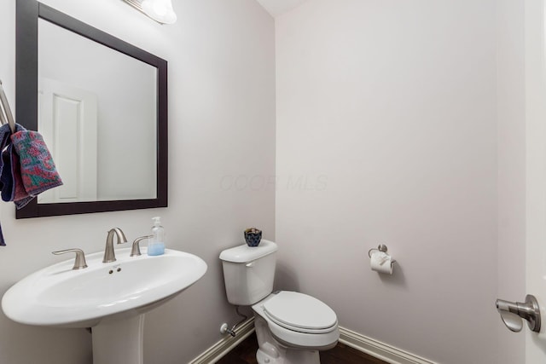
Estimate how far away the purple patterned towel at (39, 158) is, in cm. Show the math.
Endpoints: (19, 128), (46, 191)
Actual span ≈ 18.1 cm
Span in pixels = √((46 - 19)² + (191 - 128)²) = 69 px
Focal length ≈ 230 px
Distance = focal length × actual span / span in pixels = 230 × 18.1 / 69 = 60.3 cm
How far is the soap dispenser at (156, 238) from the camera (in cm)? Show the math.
Endpoints: (156, 216), (156, 255)
Actual span ≈ 17.9 cm
Span in pixels = 255 - 216 = 39 px
Distance = focal length × actual span / span in pixels = 230 × 17.9 / 39 = 105.6 cm
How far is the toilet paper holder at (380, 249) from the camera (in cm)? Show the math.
Endpoints: (368, 256), (395, 260)
Actual span ≈ 17.5 cm
Span in pixels = √((395 - 368)² + (260 - 256)²) = 27 px
Distance = focal length × actual span / span in pixels = 230 × 17.5 / 27 = 149.1 cm
